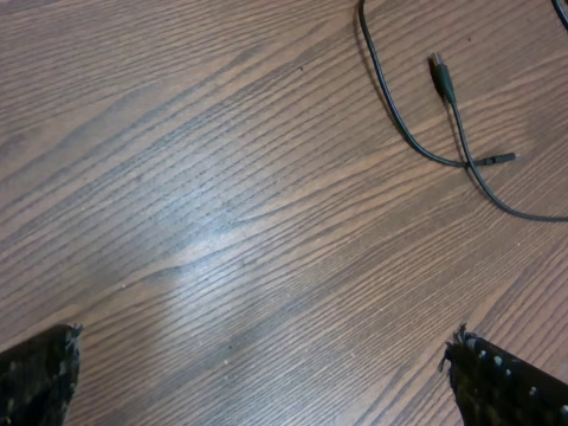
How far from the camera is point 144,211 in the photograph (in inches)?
10.42

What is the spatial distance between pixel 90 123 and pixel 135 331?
0.147 m

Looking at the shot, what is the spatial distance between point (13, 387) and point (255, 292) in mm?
215

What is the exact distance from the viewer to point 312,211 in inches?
11.97

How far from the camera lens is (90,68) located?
26.9 cm

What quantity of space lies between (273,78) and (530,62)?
0.942 feet

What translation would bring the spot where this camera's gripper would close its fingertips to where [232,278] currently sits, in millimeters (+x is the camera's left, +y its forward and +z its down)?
(33, 181, 13)

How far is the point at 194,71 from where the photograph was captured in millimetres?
293

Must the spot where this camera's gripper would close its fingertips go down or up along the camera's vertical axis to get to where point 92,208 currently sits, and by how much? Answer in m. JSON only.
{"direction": "up", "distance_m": 0.037}

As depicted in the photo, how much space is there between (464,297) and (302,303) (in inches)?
5.86

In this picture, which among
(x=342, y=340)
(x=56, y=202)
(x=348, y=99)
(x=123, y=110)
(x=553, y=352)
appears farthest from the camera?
(x=553, y=352)

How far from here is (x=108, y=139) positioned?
265 mm

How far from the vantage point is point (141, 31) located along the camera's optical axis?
11.23 inches

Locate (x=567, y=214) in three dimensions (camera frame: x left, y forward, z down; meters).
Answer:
(-0.281, 0.388, 0.002)

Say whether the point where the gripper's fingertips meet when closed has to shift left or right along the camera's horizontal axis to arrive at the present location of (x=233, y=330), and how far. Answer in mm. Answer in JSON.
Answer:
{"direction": "left", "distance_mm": 31}

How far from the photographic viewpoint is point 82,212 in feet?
0.827

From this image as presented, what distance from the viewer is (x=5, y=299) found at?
0.230 meters

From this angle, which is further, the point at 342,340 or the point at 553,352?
the point at 553,352

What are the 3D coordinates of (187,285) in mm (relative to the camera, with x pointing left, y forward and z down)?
(67, 265, 51)

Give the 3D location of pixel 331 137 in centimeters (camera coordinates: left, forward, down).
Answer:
(-3.9, 32.0, -6.2)

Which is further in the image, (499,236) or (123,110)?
(499,236)

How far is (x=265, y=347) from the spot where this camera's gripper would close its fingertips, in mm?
191

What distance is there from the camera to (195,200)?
277 millimetres

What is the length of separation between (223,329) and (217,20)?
0.240m

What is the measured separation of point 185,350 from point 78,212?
0.386 feet

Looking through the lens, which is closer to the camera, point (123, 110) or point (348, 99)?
point (123, 110)

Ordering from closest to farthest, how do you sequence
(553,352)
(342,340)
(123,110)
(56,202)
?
(56,202) → (123,110) → (342,340) → (553,352)
